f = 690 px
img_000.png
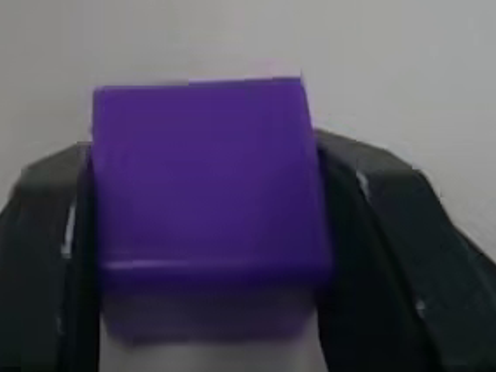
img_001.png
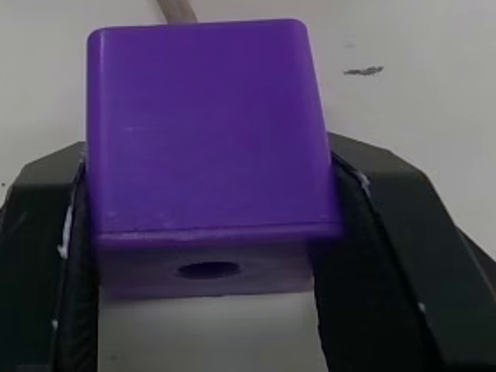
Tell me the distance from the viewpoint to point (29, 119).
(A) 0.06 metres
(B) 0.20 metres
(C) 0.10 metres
C
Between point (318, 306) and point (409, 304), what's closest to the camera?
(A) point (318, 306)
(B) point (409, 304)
B
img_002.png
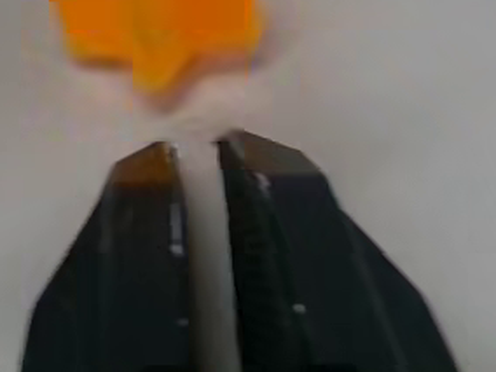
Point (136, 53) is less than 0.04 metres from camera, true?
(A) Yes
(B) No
B
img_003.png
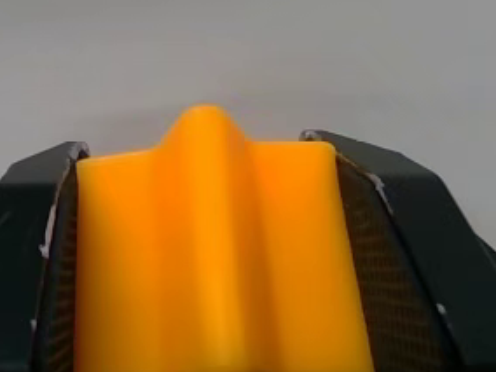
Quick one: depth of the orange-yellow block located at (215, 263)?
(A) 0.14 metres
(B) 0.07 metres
B
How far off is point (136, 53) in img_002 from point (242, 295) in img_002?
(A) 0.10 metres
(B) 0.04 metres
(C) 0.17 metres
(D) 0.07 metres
B
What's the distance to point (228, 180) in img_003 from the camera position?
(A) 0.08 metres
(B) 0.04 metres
A
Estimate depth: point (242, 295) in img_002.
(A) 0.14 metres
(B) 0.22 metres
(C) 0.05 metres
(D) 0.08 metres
D
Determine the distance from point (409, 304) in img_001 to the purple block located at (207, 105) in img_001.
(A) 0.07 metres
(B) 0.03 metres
B
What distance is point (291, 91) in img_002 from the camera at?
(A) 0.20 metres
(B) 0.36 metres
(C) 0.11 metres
C
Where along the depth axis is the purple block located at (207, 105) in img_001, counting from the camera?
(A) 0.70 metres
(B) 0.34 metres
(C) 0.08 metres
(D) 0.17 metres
C
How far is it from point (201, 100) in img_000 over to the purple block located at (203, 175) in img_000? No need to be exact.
0.01 metres
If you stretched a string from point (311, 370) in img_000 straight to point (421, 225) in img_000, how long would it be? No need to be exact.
0.04 metres
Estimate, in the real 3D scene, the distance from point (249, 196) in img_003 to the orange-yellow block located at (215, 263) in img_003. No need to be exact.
0.01 metres
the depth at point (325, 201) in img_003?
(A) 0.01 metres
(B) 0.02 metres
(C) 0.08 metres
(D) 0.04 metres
C
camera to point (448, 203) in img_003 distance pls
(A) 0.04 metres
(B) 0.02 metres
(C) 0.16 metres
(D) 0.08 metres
D
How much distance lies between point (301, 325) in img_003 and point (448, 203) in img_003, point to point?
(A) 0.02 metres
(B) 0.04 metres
A
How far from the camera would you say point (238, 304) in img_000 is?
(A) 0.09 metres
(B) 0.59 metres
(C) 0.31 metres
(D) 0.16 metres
A
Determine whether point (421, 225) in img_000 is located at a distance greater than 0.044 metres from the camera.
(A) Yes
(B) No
A
